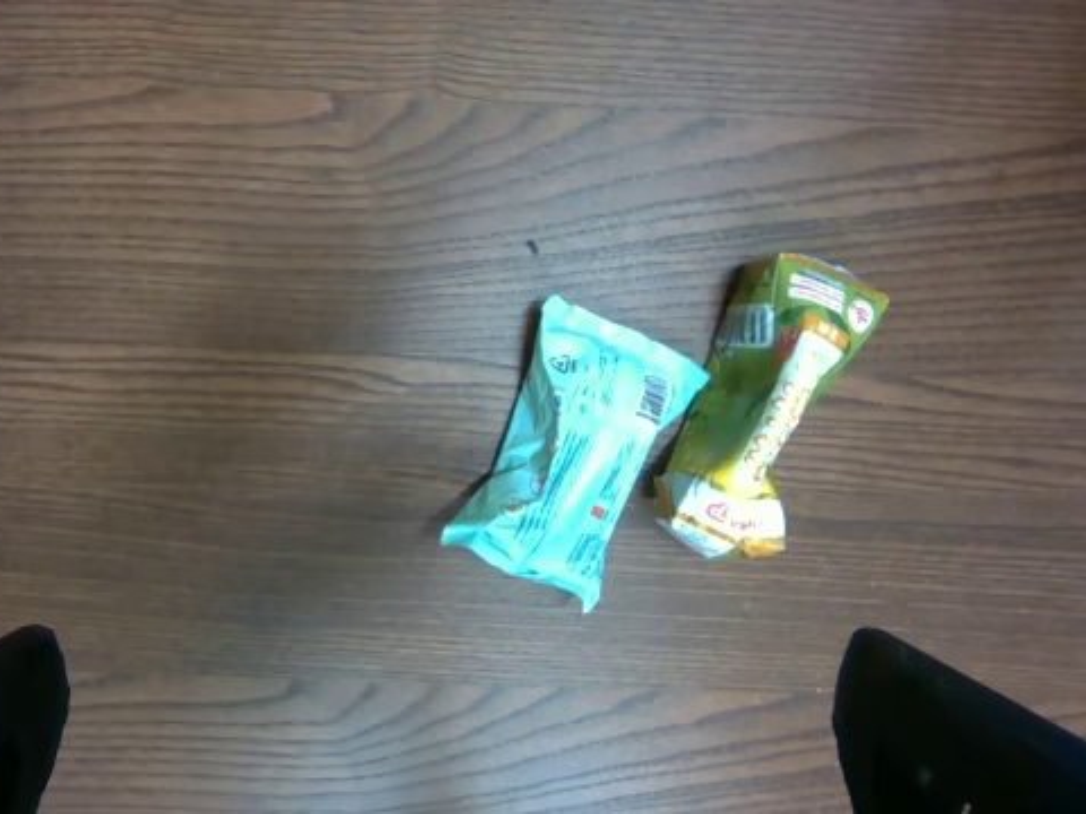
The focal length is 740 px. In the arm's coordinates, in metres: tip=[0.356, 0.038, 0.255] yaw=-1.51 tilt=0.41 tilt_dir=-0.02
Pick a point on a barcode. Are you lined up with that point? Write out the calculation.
Barcode: pixel (654, 385)
Where the gripper would land: (419, 451)
Error right in the picture ≈ 0.105 m
Error up in the picture ≈ 0.034 m
Picture right, in the arm's axes = (cos(yaw), sin(yaw)) = (cos(-1.51), sin(-1.51)) = (0.061, -0.998)
Picture up, in the arm's axes = (-sin(yaw), cos(yaw)) = (0.998, 0.061)
Move = error right × picture right + error up × picture up = 0.105 × (0.061, -0.998) + 0.034 × (0.998, 0.061) = (0.040, -0.103) m
Goal = tip + move = (0.356, 0.038) + (0.040, -0.103) = (0.396, -0.065) m
Distance to move = √(0.040² + (-0.103)²) = 0.110 m
Lined up (within 0.02 m)? 0.110 ≥ 0.02, so no
